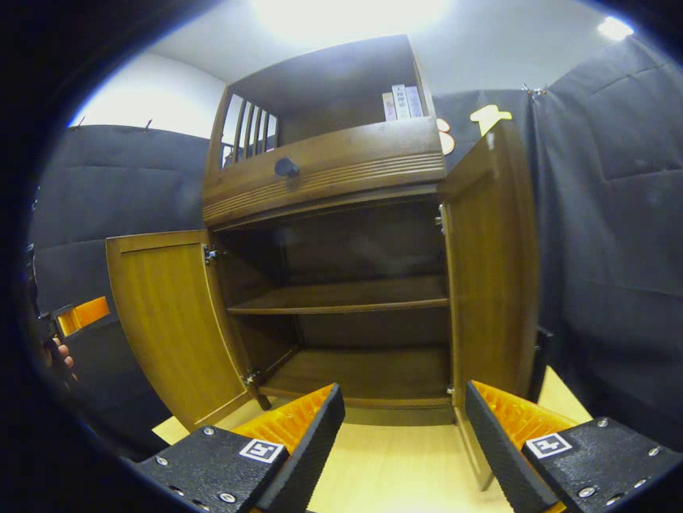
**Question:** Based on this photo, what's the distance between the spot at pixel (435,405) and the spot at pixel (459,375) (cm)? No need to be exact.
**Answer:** 15 cm.

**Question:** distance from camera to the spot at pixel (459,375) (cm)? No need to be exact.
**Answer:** 37 cm.

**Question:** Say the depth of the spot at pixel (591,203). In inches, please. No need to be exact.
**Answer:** 22 in.

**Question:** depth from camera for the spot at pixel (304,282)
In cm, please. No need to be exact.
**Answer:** 86 cm.

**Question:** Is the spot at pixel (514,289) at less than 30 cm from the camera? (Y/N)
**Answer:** Y.

